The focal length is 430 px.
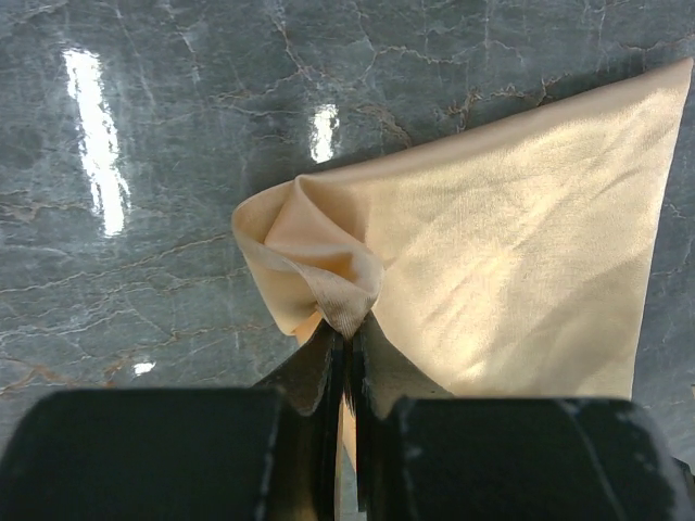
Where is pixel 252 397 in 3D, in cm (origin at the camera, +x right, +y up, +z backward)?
(-0.8, -1.1, -3.4)

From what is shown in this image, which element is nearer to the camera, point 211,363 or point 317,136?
point 317,136

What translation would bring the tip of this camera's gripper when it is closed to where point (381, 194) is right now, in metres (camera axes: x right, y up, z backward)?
(0.012, 0.044, -0.013)

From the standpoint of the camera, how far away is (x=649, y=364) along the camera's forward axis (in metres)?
0.277

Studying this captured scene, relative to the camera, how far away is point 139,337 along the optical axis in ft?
0.564

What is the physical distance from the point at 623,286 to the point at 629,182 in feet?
0.208

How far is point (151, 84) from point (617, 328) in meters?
0.259

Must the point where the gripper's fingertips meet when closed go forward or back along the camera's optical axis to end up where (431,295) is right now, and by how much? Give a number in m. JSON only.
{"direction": "forward", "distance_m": 0.046}

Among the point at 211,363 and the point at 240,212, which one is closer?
the point at 240,212

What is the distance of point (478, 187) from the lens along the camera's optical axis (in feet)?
0.557

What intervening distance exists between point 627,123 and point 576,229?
50 millimetres

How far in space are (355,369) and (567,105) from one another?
136 mm

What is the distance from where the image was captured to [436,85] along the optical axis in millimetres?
150

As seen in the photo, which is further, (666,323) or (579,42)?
(666,323)

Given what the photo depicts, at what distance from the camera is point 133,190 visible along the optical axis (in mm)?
143

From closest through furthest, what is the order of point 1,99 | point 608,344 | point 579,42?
point 1,99
point 579,42
point 608,344

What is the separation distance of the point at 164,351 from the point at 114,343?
19mm

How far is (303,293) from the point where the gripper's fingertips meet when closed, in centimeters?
2.2

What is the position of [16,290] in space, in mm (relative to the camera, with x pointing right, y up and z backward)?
(-120, -10, -150)

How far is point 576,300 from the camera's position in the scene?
222 millimetres

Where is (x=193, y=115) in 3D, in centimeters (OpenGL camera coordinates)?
(-5.1, 4.7, -13.6)

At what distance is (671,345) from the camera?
0.273 meters

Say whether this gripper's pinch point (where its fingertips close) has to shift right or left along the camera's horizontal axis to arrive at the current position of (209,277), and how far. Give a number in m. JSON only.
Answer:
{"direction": "left", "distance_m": 0.055}

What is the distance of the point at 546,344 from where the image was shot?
0.234m

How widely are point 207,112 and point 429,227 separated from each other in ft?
0.308

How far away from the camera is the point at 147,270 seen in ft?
0.520

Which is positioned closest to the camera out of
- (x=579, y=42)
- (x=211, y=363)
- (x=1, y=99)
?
(x=1, y=99)
